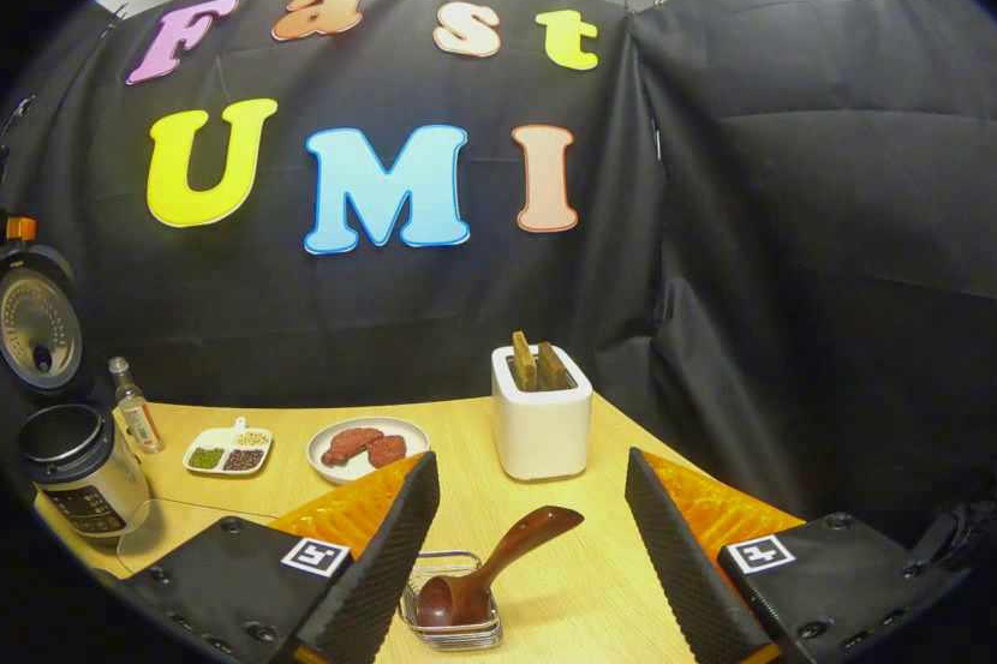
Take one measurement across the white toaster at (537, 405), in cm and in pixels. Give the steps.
True span: about 12.4 cm
Opposite edges: (494, 408), (592, 403)
Span in the image = sqrt((592 - 494)^2 + (408 - 403)^2) = 98 px
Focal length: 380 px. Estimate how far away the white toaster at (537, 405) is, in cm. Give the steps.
Distance from the camera = focal length * true span / span in the image = 380 * 12.4 / 98 = 48.1 cm
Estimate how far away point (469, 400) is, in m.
0.753
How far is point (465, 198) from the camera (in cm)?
85.9
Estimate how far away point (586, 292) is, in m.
1.011
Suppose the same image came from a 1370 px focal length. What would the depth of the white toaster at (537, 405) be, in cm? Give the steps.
Distance from the camera = focal length * true span / span in the image = 1370 * 12.4 / 98 = 173.3 cm
